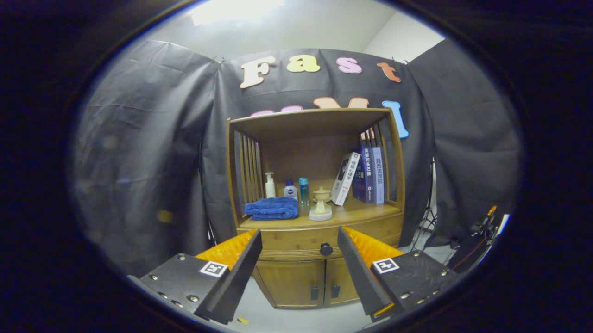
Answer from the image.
Give me the range from the camera to the folded blue towel located at (272,208). I need it in inches. Just the number.
18.7
Depth reading at the countertop located at (352,212), in inches? Just the number.
19.1
I want to know how far the cream lidded cup located at (321,194) is from the camera. I need it in inches. Just the number.
25.3
how far is it the folded blue towel located at (272,208) to the cream lidded cup located at (321,194)
I need it in inches. Just the number.
9.8
I'm wondering how far pixel (272,267) is from the countertop located at (352,212). I need it in inches. Just the number.
13.9
Need depth of pixel (424,149) from the camera. I need it in inches. Just the number.
31.3
How far back from the lens is pixel (272,267), in inches? Just the number.
16.2
